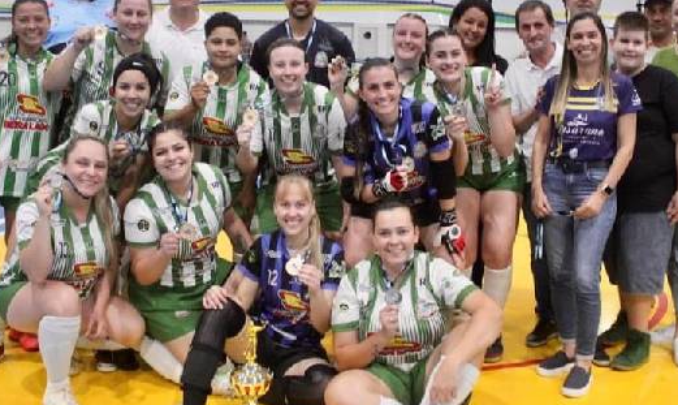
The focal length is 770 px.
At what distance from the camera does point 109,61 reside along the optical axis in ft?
14.7

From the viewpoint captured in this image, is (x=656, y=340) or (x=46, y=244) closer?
(x=46, y=244)

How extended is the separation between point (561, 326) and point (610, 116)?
48.2 inches

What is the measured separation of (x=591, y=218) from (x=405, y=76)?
1.29 m

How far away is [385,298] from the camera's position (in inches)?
137

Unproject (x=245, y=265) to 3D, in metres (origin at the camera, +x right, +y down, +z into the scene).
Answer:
(-0.47, 0.31, 3.87)

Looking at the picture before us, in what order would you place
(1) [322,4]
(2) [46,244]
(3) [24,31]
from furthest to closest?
(1) [322,4] → (3) [24,31] → (2) [46,244]

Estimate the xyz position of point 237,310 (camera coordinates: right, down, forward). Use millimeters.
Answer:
(-472, 501, 3590)

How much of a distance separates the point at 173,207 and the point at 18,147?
117cm

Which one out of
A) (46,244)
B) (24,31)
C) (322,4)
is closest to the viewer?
(46,244)

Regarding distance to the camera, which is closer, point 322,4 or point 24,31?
point 24,31

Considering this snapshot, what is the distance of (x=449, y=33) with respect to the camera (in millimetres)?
4212

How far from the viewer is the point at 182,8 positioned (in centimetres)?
494

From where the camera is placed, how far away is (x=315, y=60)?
17.0ft

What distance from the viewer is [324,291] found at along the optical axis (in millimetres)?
3640

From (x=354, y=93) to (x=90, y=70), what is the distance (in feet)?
5.17

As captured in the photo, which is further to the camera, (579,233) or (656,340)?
(656,340)

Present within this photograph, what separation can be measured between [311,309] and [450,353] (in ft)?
2.34

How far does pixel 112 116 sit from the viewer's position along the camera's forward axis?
4202 mm

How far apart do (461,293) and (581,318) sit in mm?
1098

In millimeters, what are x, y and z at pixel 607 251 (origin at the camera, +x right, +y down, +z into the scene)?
(1657, 304, 4800)

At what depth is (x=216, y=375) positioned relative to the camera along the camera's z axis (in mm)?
4109

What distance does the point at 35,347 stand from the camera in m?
4.59
